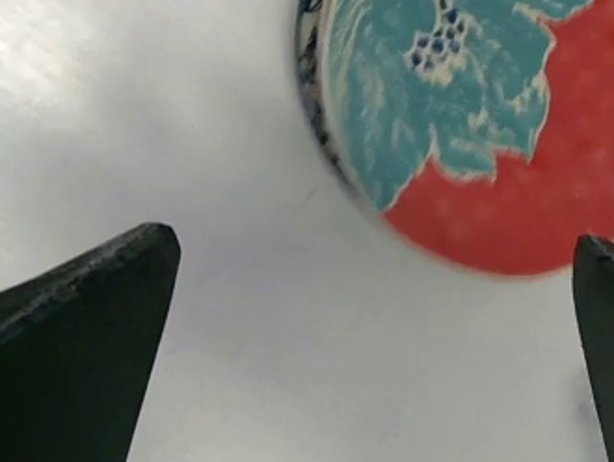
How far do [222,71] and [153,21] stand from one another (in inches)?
1.56

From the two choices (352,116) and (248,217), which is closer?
(352,116)

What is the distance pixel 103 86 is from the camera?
352 millimetres

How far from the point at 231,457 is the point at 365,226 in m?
0.140

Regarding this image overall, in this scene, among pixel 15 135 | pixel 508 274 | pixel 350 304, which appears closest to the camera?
pixel 15 135

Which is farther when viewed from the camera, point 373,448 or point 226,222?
point 373,448

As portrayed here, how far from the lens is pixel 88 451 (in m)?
0.120

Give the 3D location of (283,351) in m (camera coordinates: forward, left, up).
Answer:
(0.398, 0.011, -0.063)

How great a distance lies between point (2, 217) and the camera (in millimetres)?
353

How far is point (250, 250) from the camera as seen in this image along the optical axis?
38.4 cm

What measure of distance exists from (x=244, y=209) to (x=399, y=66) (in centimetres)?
10.7

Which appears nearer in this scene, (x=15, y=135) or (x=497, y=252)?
(x=15, y=135)

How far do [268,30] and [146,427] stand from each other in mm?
208

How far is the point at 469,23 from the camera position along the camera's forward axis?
36.5cm

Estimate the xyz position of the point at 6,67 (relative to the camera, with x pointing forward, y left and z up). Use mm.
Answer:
(341, 135, 74)

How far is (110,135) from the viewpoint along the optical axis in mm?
357

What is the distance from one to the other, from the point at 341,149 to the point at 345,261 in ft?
0.237

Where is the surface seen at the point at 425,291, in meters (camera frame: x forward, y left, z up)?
(0.411, -0.067, -0.034)

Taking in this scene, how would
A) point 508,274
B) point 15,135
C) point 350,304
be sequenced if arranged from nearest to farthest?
point 15,135 < point 508,274 < point 350,304

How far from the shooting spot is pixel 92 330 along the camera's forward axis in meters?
0.119

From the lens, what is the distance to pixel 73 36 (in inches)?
13.59

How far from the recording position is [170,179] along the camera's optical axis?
0.367 m
